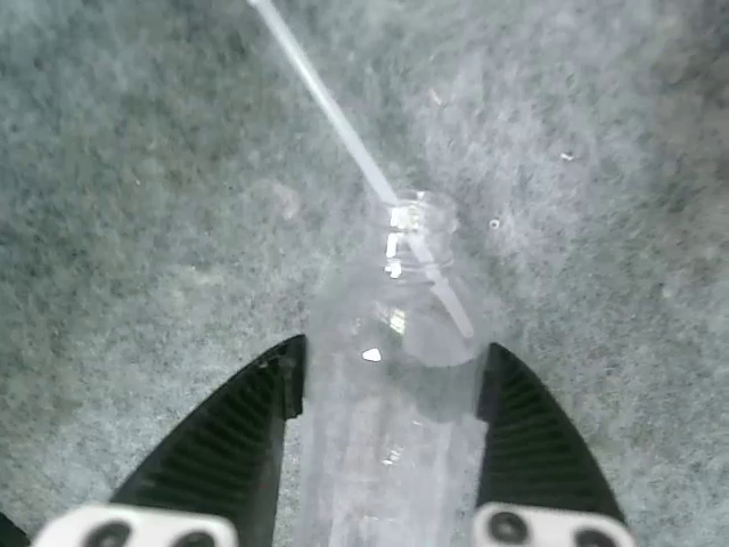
Looking at the spot at (203, 131) and the spot at (699, 350), the camera sits closer to the spot at (203, 131).
The extra depth of the spot at (88, 335) over the spot at (213, 463) is 5 centimeters.
The spot at (130, 250) and the spot at (213, 463) sit about 7 centimeters from each other.
